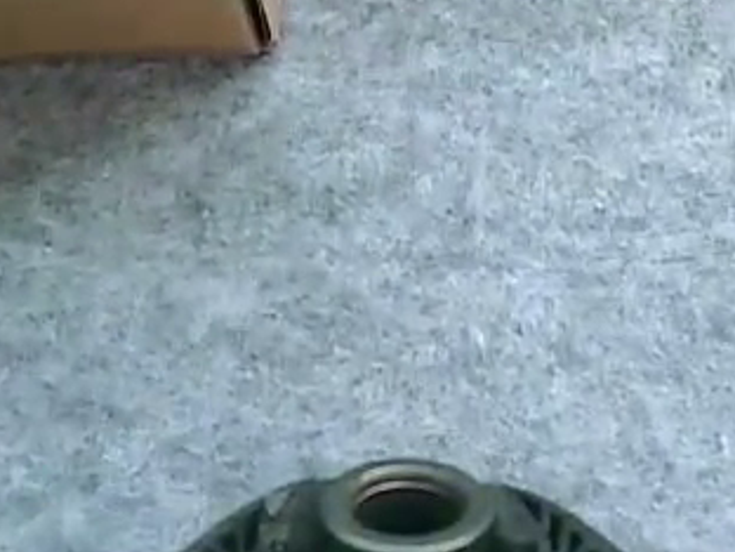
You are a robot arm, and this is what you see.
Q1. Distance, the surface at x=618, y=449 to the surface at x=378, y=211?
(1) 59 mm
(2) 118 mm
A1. (1)

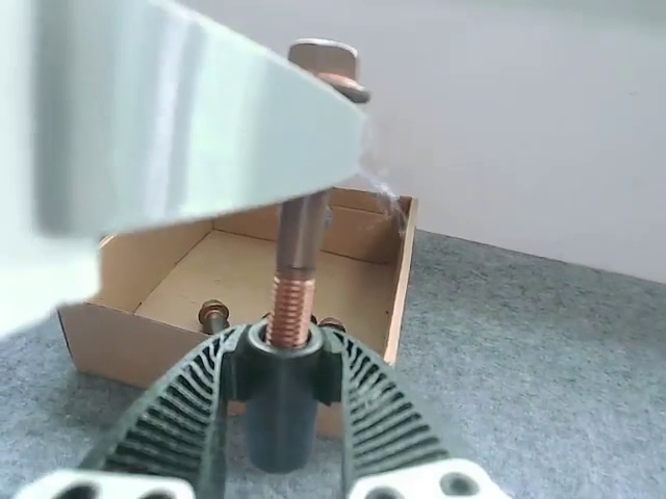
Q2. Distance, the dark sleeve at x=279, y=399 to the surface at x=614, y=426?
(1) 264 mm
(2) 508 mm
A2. (1)

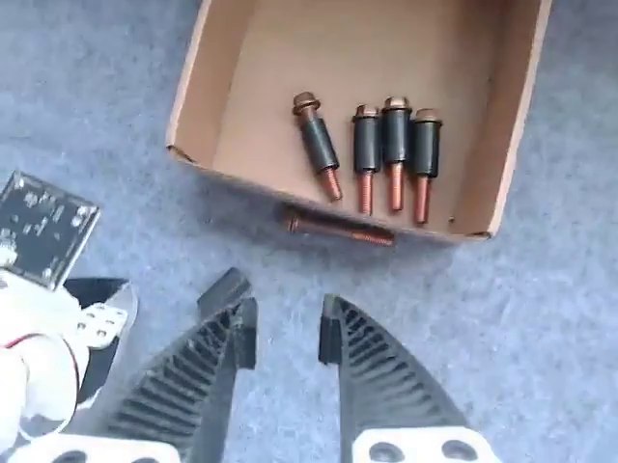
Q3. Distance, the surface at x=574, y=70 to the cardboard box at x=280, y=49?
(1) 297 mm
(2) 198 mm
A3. (2)

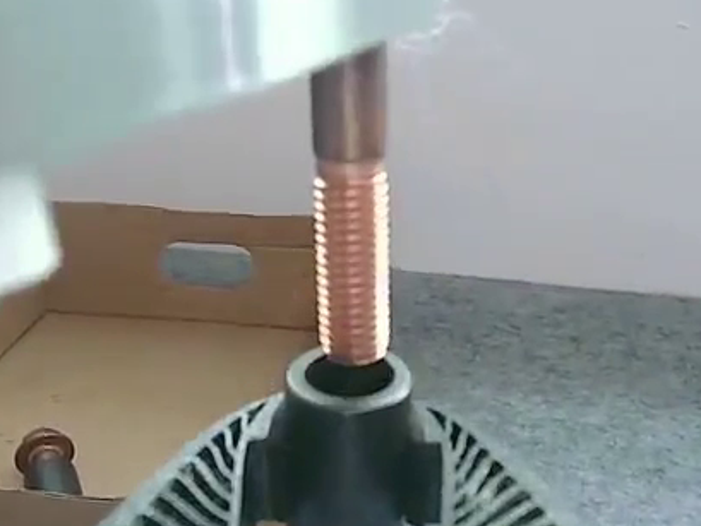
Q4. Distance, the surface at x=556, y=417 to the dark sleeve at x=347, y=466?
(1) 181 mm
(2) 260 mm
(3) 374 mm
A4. (2)

